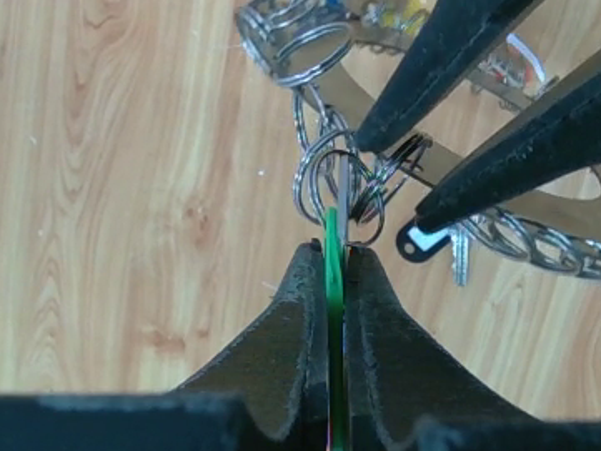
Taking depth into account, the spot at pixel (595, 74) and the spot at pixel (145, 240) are forty centimetres apart.
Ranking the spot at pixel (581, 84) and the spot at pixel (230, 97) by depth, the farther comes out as the spot at pixel (230, 97).
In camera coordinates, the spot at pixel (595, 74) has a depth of ten centimetres.
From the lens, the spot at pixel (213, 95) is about forty-two centimetres away.
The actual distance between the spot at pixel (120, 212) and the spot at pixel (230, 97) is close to eleven centimetres.
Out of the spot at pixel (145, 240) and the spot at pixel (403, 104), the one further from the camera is the spot at pixel (145, 240).
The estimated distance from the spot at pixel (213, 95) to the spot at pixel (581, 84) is thirty-four centimetres.
